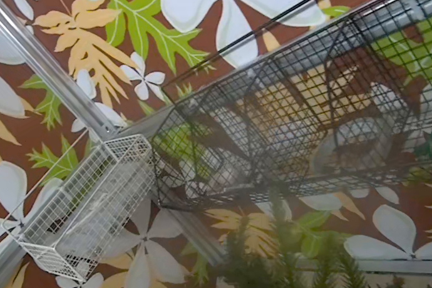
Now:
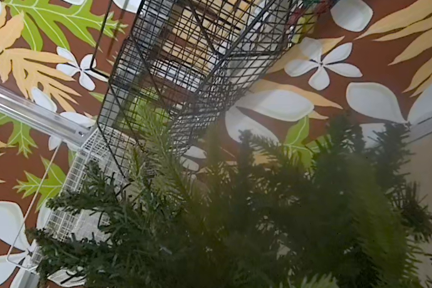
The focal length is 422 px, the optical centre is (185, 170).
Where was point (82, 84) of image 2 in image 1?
[136, 91]
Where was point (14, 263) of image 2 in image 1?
[3, 228]
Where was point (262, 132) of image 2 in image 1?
[281, 205]
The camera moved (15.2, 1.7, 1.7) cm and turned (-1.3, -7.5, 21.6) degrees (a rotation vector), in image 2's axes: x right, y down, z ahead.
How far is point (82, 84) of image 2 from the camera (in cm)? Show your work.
Match in image 1: (136, 91)
Lens distortion: small, but non-square pixels can throw off triangulation
Depth by eye ≈ 77.8 cm
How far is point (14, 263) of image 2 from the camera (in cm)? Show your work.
Match in image 1: (3, 228)
Lens distortion: small, but non-square pixels can throw off triangulation
Depth by eye ≈ 81.7 cm
